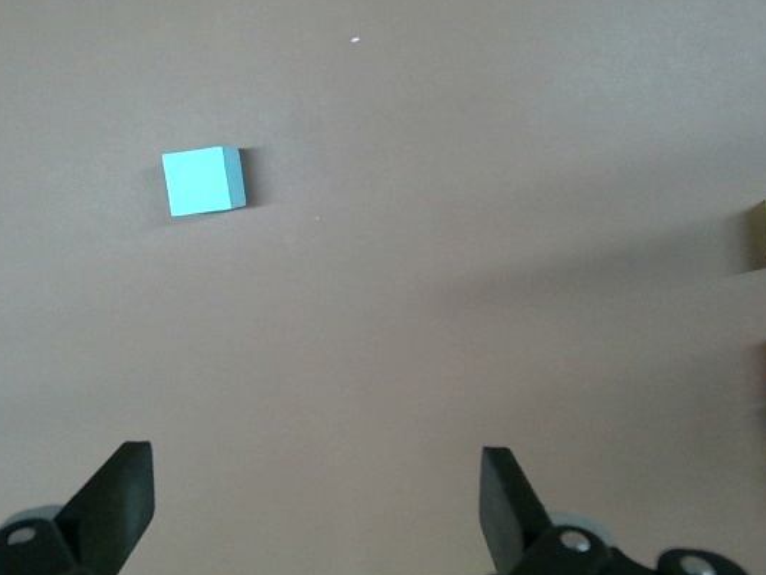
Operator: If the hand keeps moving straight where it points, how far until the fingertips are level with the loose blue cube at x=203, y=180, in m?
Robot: Approx. 0.367 m.
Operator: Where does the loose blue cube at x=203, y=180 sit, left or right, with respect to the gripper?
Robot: Left.
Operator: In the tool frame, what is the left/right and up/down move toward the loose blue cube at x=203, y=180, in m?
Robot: Left 0.131 m, up 0.110 m.
